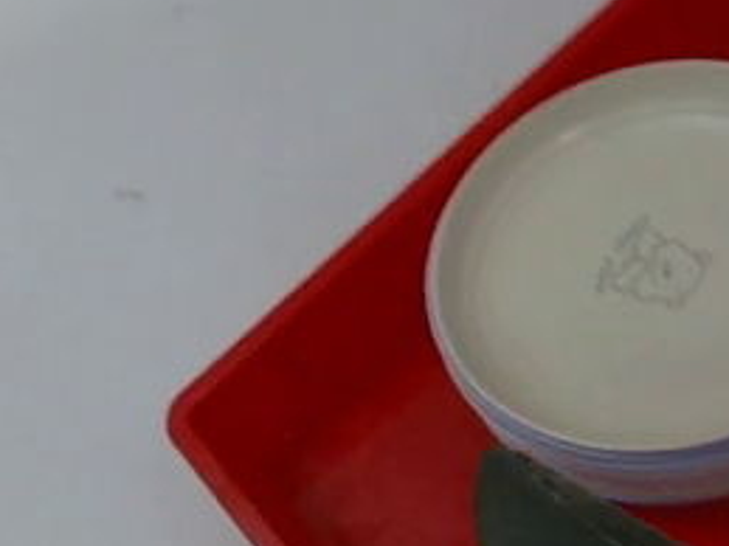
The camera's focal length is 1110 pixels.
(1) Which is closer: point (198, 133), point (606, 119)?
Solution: point (606, 119)
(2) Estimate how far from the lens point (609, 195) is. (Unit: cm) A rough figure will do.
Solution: 56
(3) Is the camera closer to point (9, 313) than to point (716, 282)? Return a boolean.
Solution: False
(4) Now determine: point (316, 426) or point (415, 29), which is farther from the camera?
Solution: point (415, 29)
